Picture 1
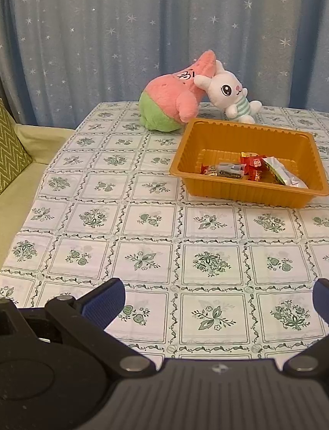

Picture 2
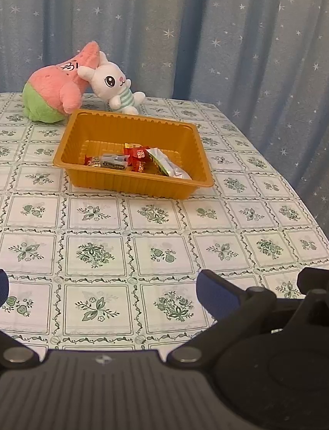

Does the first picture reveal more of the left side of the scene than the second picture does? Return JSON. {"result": "yes"}
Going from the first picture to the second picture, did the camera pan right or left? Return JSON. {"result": "right"}
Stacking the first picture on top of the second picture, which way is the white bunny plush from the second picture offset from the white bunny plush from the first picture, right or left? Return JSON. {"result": "left"}
